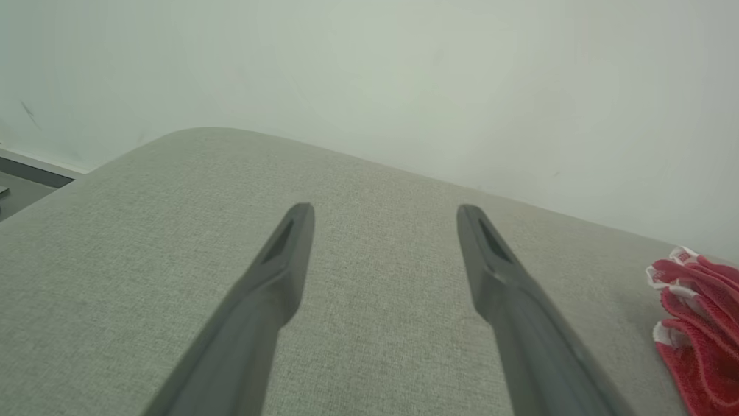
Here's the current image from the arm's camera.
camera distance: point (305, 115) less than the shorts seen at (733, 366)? no
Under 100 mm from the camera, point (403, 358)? no
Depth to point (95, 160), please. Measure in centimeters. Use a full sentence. Point (95, 160) sits 75.1 cm from the camera.
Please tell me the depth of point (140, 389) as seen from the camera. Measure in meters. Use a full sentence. The estimated depth of point (140, 389) from the camera is 0.184 m.
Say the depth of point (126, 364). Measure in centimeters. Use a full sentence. Seen from the camera, point (126, 364) lies at a depth of 19.3 cm.
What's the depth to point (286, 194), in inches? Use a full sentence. The distance from the camera to point (286, 194) is 14.0 in.
